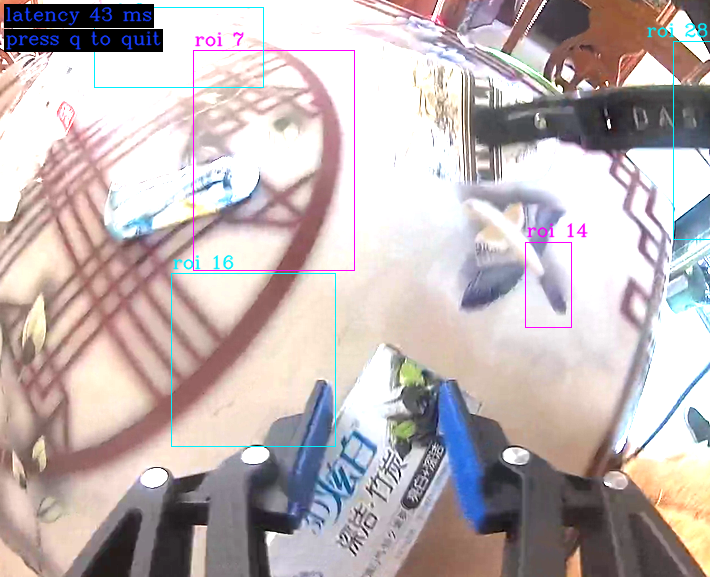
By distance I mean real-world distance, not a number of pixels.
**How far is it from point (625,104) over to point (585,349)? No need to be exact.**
16 centimeters

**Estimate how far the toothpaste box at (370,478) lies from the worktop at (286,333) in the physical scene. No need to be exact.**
8 centimeters

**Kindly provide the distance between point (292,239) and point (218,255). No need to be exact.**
4 centimeters

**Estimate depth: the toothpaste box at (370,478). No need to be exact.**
11 centimeters

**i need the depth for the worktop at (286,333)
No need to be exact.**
16 centimeters

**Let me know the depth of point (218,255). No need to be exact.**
17 centimeters

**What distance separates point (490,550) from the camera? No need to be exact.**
12 centimeters

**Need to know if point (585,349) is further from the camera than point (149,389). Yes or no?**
yes

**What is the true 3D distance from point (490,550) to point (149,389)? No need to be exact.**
19 centimeters

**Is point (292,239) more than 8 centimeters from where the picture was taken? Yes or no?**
yes

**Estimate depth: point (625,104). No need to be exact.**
6 centimeters

